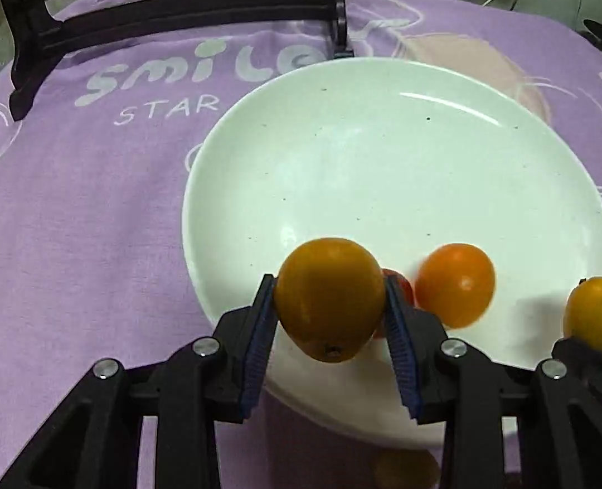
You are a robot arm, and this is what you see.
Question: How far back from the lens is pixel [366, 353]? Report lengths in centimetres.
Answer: 14.7 cm

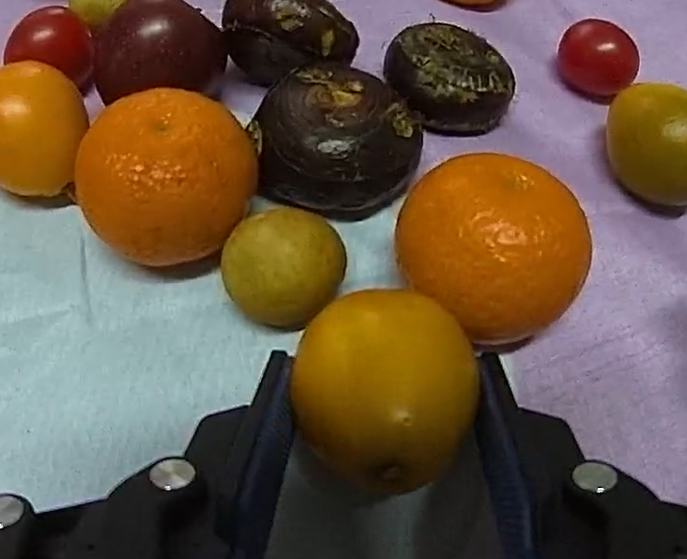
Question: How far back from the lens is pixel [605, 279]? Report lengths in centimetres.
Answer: 15.1 cm

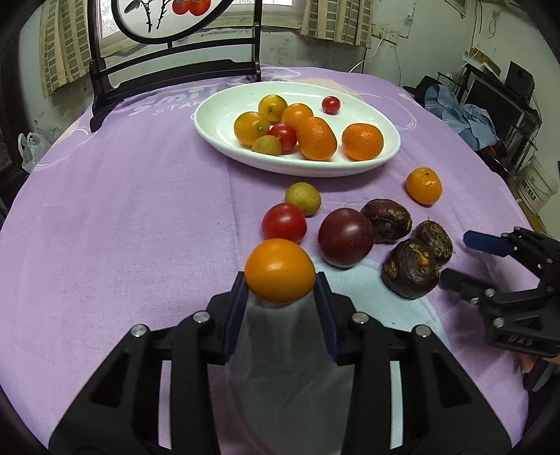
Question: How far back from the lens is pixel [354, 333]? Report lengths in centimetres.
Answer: 7.1 cm

